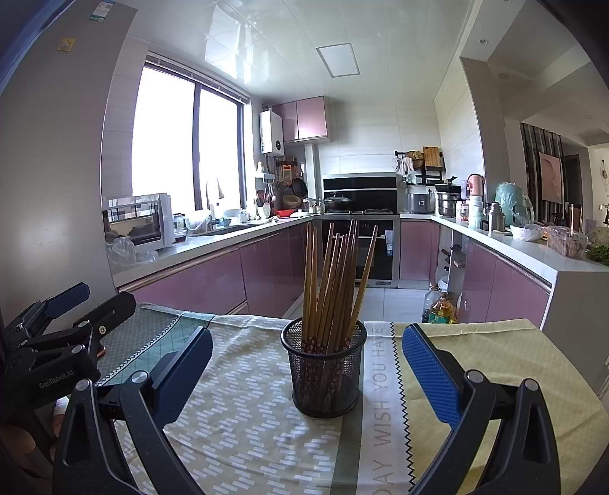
The distance from the camera to the spot at pixel [328, 191] comes out to 270.4 centimetres.
Along the camera's viewing axis, the spot at pixel [163, 250] is 87.1 centimetres out.
The estimated distance from the spot at pixel [151, 216] to the spot at pixel [161, 207] is 5.6 centimetres.
As the crow flies, the spot at pixel [467, 248] to the spot at pixel [392, 388] is 118.7 centimetres.
The camera sees the spot at pixel [161, 207] at a depth of 82.1 centimetres.
Relative to the camera, the spot at pixel [151, 216] sits at a depth of 79.7 centimetres.
In this image, the depth of the spot at pixel [190, 183] is roughly 162.0 centimetres.
